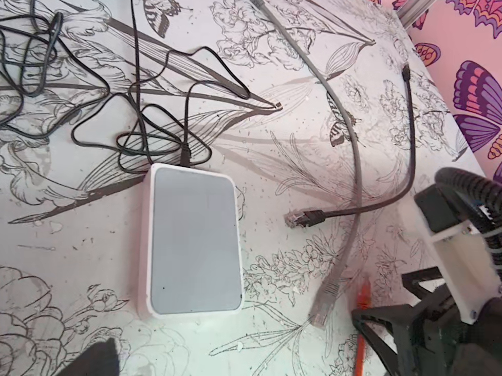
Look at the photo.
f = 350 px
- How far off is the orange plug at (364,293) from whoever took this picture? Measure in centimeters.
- 35.0 centimeters
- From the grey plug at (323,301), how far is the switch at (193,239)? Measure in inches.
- 5.4 inches
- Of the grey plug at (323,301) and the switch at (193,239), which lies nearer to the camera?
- the switch
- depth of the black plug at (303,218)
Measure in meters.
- 0.335 meters
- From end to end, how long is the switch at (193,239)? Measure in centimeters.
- 10.2 centimeters
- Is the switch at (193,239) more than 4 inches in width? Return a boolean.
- false
